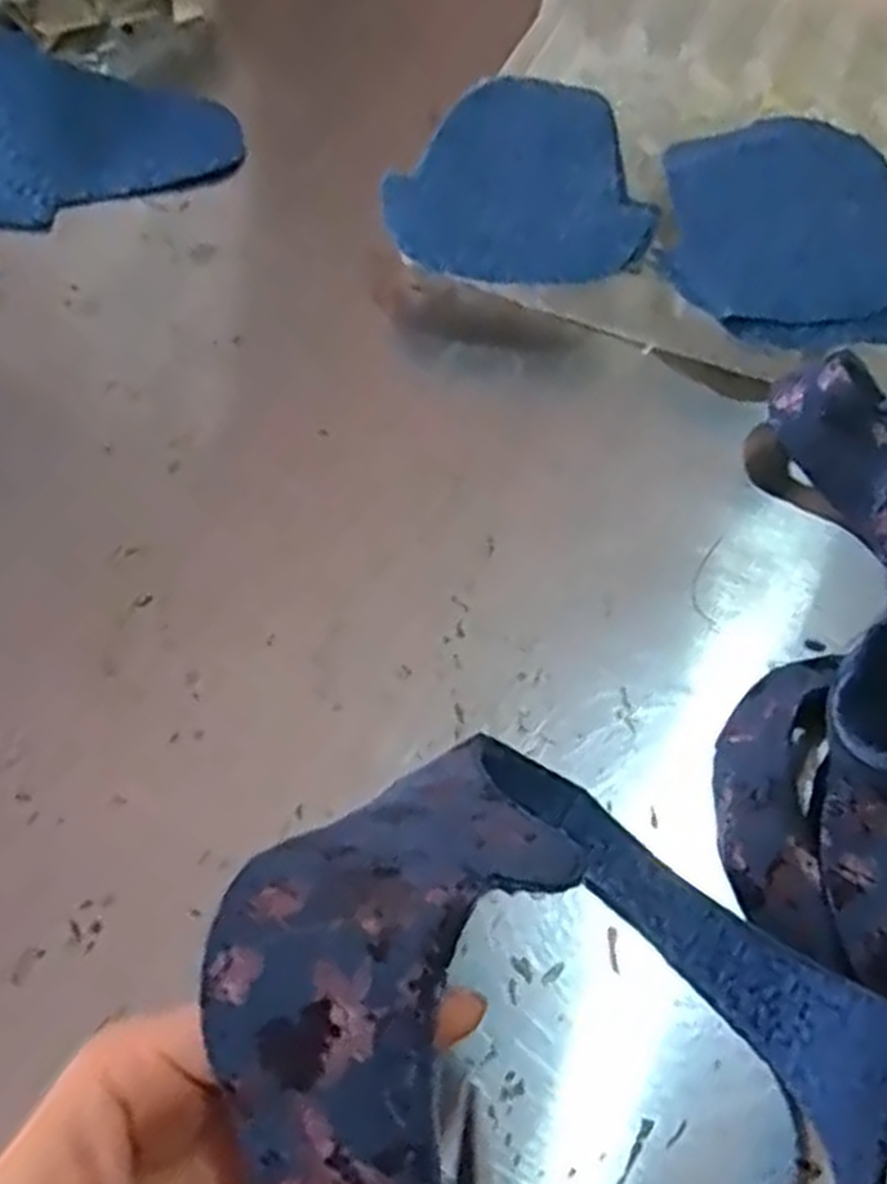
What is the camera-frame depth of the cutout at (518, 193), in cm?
50.9
